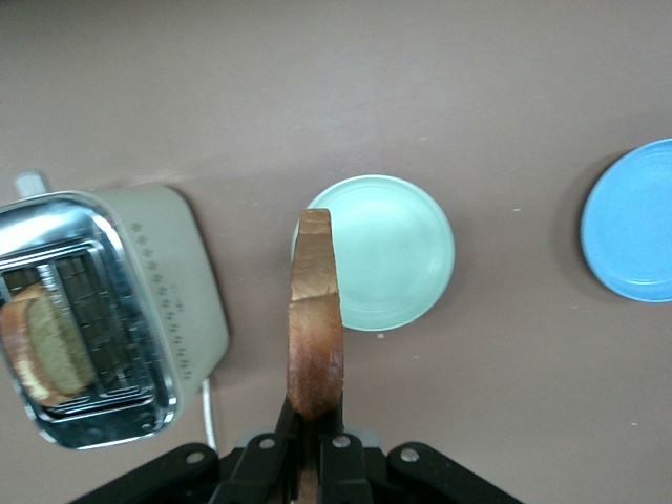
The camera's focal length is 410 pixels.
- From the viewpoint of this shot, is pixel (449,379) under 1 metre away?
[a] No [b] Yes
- b
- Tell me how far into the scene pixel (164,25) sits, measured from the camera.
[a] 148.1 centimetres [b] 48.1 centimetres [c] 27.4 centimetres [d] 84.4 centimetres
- b
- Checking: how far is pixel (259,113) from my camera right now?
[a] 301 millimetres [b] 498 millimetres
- b
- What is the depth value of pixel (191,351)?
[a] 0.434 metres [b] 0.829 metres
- a
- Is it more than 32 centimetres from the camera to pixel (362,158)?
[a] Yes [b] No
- a
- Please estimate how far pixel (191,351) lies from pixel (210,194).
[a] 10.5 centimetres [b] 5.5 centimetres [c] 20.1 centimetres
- c
